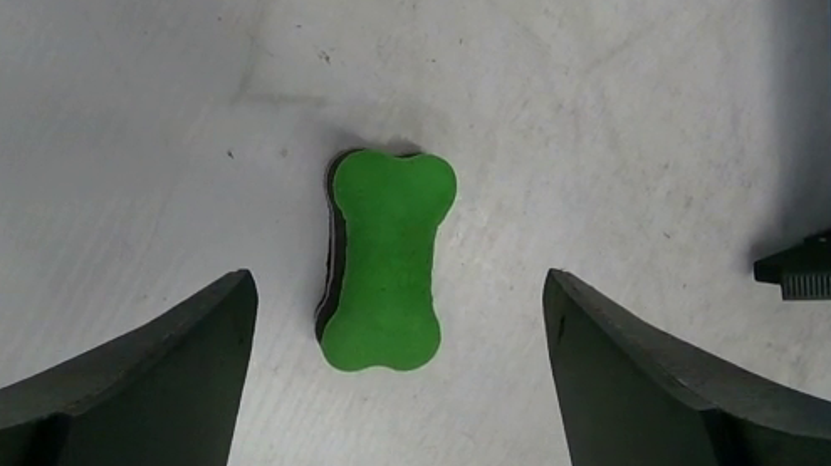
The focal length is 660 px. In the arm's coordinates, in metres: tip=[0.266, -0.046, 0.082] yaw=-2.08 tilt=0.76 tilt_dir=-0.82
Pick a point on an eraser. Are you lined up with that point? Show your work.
Eraser: at (386, 264)
Going straight down, the gripper lands at: (349, 234)
Offset right in the image ~ 0.011 m
Offset up in the image ~ -0.010 m
Image right, in the arm's axes = (cos(yaw), sin(yaw)) = (cos(-2.08), sin(-2.08)) = (-0.487, -0.873)
Image up, in the arm's axes = (-sin(yaw), cos(yaw)) = (0.873, -0.487)
Move = offset right * image right + offset up * image up = 0.011 * (-0.487, -0.873) + (-0.010) * (0.873, -0.487) = (-0.014, -0.005) m
Target = tip + move = (0.266, -0.046) + (-0.014, -0.005) = (0.252, -0.051) m
Distance to move = sqrt((-0.014)**2 + (-0.005)**2) = 0.015 m
Lined up (within 0.02 m)? 0.015 < 0.02, so yes
